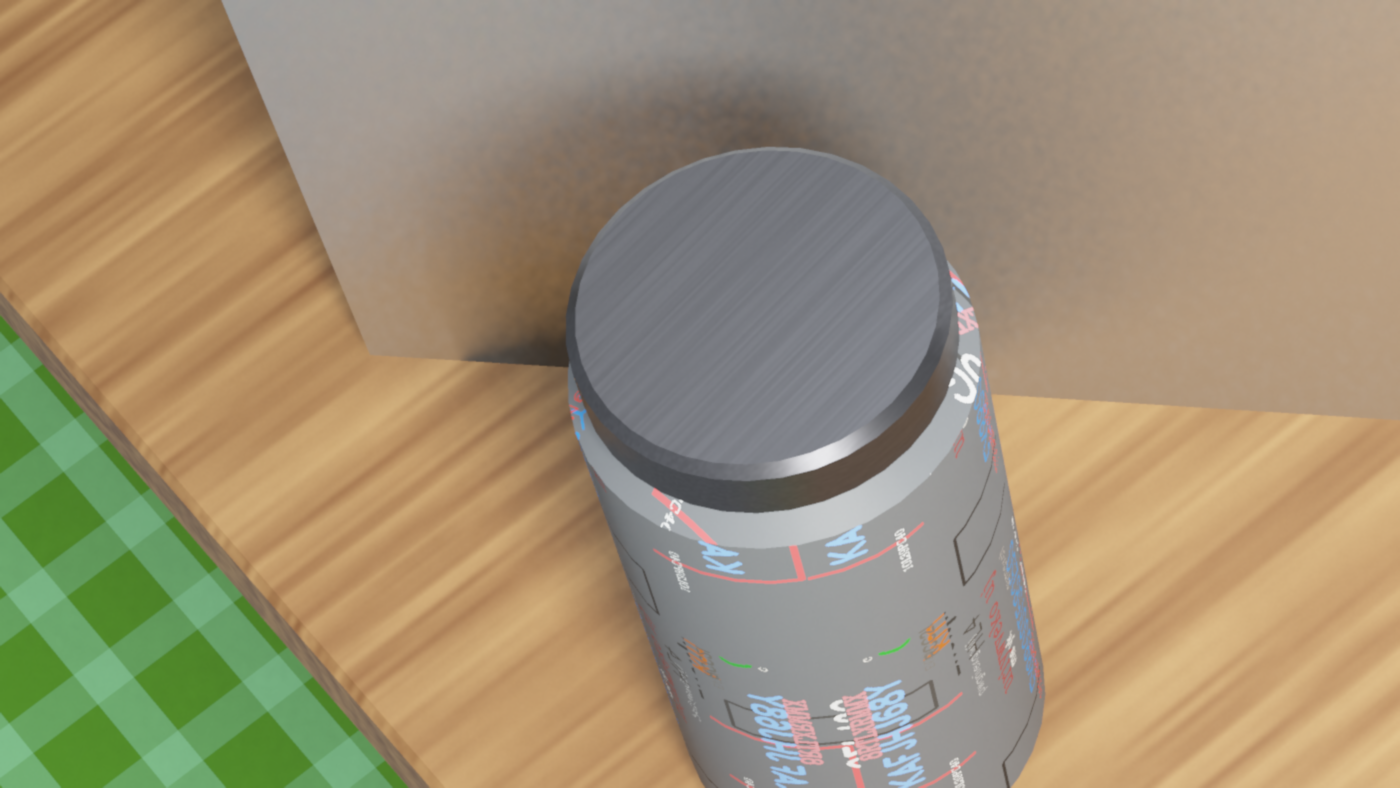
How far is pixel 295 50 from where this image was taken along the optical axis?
0.84 meters

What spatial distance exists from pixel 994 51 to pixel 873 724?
0.12 meters

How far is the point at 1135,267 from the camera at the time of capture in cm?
85.9

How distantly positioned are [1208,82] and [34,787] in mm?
1160

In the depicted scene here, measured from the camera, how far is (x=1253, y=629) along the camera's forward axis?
2.869 feet

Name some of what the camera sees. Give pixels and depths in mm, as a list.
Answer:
- jar [806,478]: 735 mm

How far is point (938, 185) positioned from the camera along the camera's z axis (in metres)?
0.84

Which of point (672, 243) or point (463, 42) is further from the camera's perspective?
point (463, 42)

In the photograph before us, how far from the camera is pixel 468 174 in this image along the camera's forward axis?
2.852ft

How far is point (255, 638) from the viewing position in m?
1.90

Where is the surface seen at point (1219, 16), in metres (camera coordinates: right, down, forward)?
(0.091, -0.066, 0.783)

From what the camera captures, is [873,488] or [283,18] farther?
[283,18]

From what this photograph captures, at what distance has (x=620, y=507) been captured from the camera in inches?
29.96

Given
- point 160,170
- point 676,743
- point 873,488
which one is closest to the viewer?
point 873,488

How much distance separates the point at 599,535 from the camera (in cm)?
90.8

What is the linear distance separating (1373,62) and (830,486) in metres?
0.13

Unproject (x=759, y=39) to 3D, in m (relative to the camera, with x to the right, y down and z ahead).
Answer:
(0.011, -0.064, 0.812)

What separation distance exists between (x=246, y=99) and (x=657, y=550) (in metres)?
0.25
